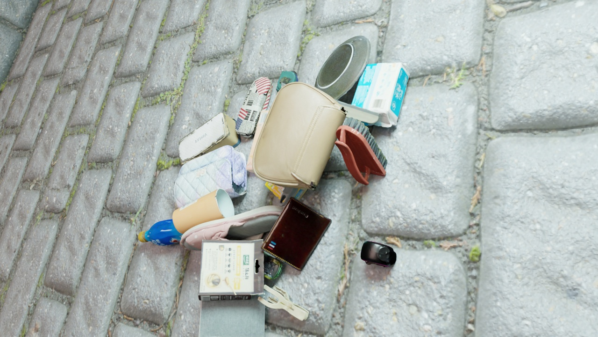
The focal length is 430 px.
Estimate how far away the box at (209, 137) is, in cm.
112.7
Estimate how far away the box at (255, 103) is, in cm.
108.9
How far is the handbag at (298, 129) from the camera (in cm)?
83.6
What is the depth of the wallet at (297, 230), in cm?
86.2
